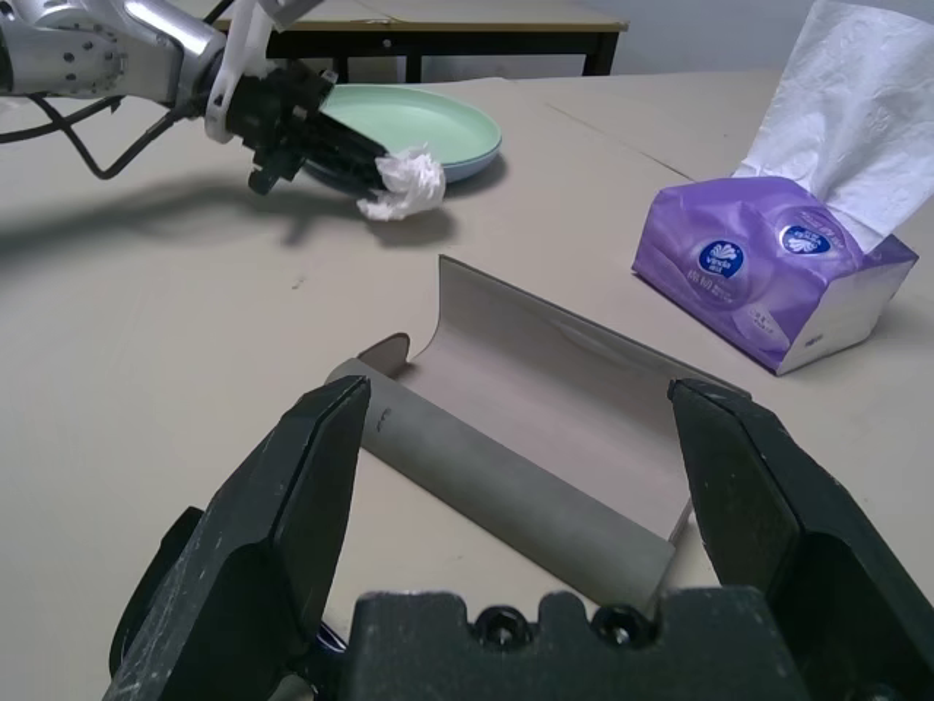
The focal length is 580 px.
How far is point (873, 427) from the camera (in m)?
0.293
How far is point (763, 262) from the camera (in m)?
0.310
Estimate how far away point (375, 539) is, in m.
0.213
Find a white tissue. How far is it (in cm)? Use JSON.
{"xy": [413, 175], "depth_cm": 38.0}
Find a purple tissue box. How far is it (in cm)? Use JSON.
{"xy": [747, 254], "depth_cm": 31.7}
